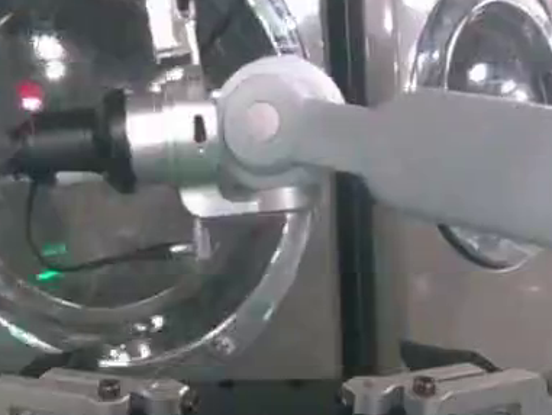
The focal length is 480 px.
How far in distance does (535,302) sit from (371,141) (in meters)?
0.911

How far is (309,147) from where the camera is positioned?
0.291 m

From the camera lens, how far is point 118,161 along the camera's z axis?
11.32 inches

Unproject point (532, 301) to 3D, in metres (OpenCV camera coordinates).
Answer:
(0.510, 0.189, 1.016)

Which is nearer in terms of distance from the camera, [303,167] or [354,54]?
[303,167]

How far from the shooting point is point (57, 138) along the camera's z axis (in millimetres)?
280

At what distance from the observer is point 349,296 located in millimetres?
805

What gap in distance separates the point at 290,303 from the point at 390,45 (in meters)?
0.417

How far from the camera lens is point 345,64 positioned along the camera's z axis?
2.553ft

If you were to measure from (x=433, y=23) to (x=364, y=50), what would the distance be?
4.89 inches

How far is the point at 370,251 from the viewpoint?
2.564 ft

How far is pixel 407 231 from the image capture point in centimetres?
78.9

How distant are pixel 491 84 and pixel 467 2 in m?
0.180

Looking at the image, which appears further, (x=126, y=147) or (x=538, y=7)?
(x=538, y=7)

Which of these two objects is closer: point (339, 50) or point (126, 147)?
point (126, 147)

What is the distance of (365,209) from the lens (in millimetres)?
771

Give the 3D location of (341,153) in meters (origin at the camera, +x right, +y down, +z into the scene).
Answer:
(0.037, -0.031, 0.283)

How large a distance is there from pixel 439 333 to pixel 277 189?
652 mm

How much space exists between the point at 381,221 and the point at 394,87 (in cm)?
20.5

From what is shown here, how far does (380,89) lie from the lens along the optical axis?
76.1cm

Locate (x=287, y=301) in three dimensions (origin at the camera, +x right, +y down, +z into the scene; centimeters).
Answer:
(1.5, 13.6, 69.6)
